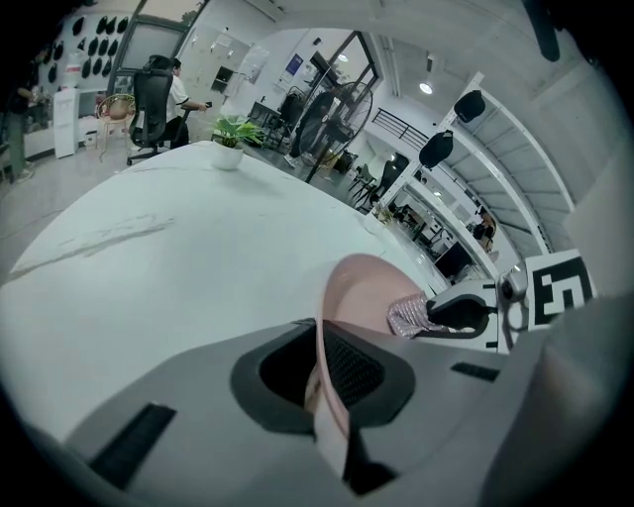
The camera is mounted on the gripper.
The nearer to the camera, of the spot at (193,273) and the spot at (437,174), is the spot at (193,273).
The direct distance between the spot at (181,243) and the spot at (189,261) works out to 2 centimetres.
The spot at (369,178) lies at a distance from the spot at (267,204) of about 373 centimetres.
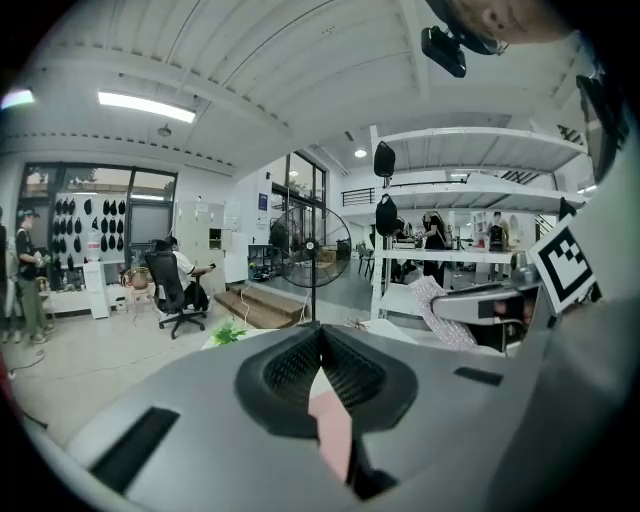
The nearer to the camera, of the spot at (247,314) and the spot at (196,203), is the spot at (247,314).
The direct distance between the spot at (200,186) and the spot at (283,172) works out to 275 centimetres.
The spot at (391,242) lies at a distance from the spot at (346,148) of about 568 centimetres.
